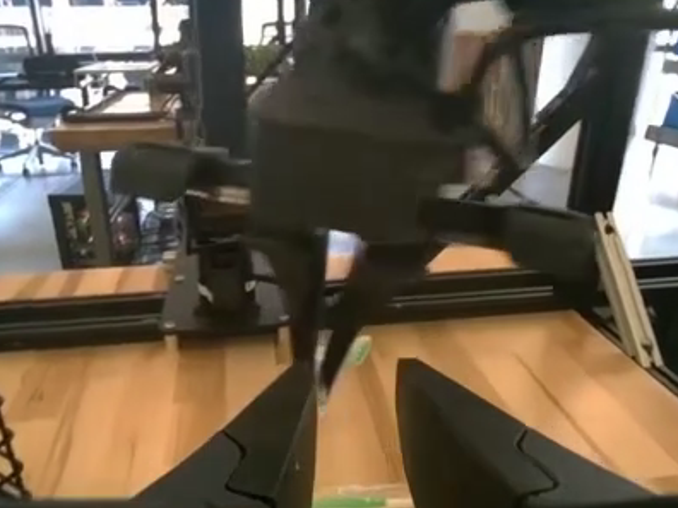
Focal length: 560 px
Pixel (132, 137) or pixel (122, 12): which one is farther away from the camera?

pixel (122, 12)

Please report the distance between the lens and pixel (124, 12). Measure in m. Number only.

3.36

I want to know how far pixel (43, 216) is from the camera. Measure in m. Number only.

3.29

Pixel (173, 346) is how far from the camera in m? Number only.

0.51

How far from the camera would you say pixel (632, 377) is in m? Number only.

0.48

